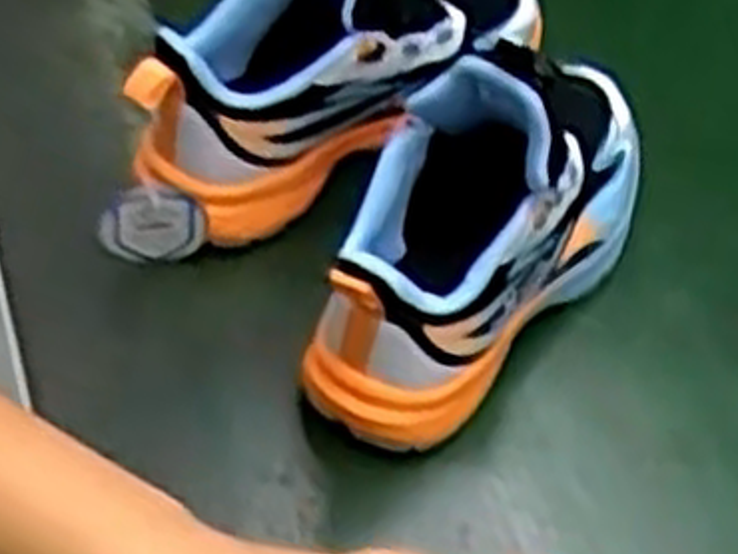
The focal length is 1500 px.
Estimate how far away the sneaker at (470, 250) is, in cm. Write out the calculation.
Opposite edges: (566, 61), (393, 454)
Physical size parallel to the image plane ≈ 18.6 cm
Apparent size = sqrt((566 - 393)^2 + (454 - 61)^2) = 429 px
Depth = focal length * physical size / apparent size = 1500 * 18.6 / 429 = 65.0 cm
